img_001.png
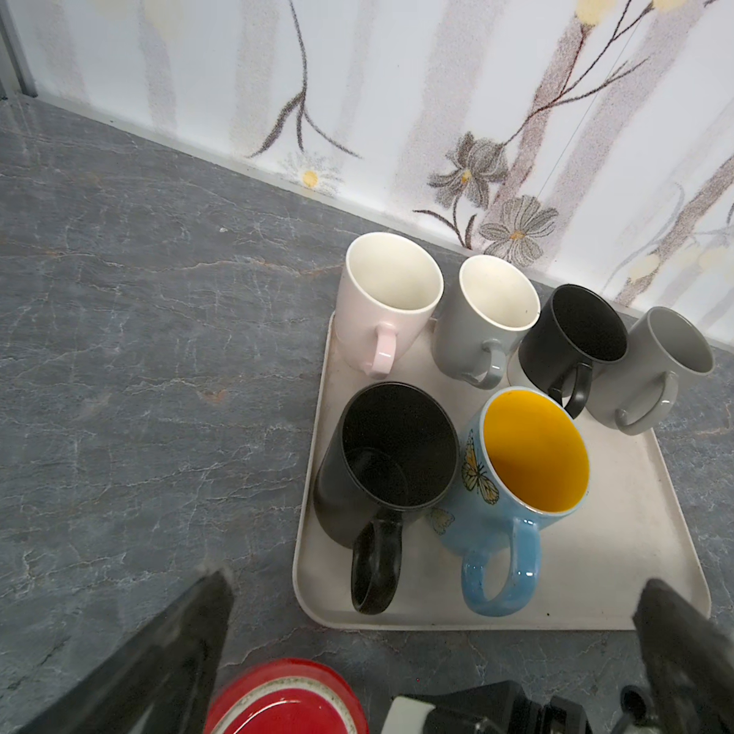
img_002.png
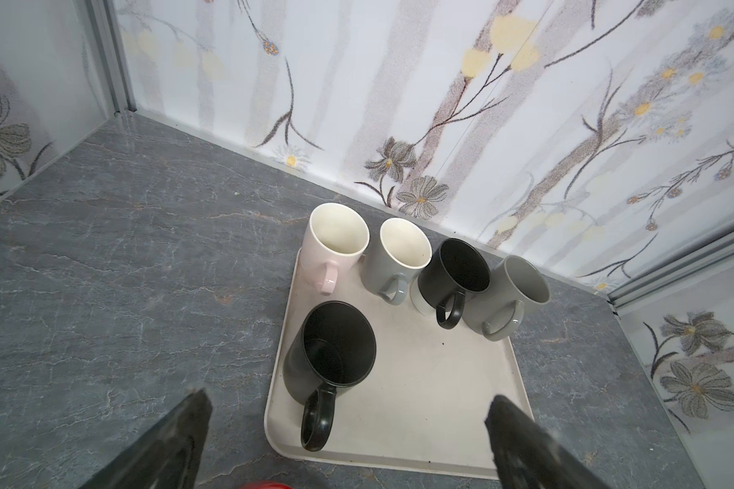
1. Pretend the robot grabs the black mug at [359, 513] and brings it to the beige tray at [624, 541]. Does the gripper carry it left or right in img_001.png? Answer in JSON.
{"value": "right"}
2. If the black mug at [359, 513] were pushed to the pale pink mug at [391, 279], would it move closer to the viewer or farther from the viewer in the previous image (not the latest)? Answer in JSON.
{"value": "farther"}
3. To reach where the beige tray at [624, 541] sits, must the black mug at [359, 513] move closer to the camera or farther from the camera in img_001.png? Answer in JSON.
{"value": "farther"}
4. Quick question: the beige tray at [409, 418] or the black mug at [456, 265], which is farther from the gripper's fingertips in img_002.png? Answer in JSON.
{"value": "black mug"}
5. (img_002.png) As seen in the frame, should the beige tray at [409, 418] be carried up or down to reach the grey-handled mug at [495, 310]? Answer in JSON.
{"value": "up"}
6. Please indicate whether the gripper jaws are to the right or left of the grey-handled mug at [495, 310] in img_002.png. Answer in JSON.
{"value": "left"}
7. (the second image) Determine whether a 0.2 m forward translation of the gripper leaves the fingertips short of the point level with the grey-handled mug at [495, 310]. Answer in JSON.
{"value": true}
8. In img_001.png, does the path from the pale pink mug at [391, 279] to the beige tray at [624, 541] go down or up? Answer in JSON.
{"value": "down"}
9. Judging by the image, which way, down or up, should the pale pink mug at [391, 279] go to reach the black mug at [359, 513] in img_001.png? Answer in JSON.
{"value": "down"}
